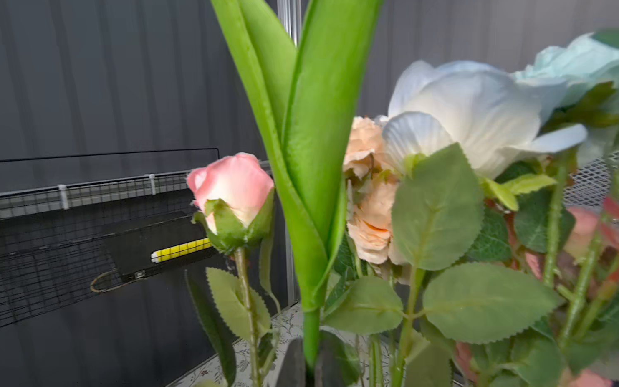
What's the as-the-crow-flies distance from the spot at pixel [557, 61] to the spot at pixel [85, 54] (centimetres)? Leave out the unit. 58
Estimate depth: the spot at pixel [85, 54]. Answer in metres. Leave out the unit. 0.44
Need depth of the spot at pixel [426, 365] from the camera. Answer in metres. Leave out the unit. 0.15
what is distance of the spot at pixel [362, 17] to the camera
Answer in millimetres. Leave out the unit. 66
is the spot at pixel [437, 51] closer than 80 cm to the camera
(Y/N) Y.
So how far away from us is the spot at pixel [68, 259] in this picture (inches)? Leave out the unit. 18
